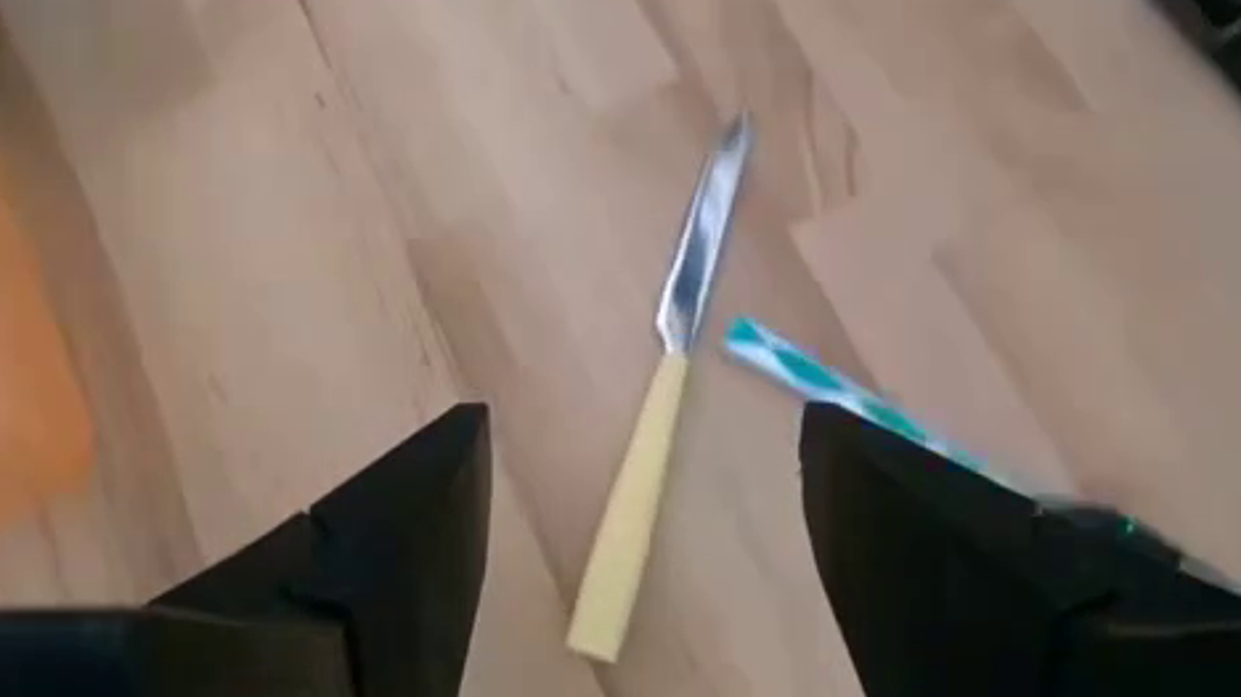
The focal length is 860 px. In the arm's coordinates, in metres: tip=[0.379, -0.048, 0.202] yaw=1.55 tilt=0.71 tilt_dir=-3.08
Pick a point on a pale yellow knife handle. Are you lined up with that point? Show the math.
Pale yellow knife handle: at (632, 504)
Spot straight below the gripper: (644, 559)
Error right in the picture ≈ -0.004 m
Error up in the picture ≈ 0.019 m
Picture right, in the arm's axes = (cos(yaw), sin(yaw)) = (cos(1.55), sin(1.55)) = (0.021, 1.000)
Picture up, in the arm's axes = (-sin(yaw), cos(yaw)) = (-1.000, 0.021)
Move = error right × picture right + error up × picture up = -0.004 × (0.021, 1.000) + 0.019 × (-1.000, 0.021) = (-0.019, -0.004) m
Target = tip + move = (0.379, -0.048) + (-0.019, -0.004) = (0.360, -0.052) m
Distance to move = √((-0.019)² + (-0.004)²) = 0.019 m
Lined up (within 0.02 m)? 0.019 < 0.02, so yes
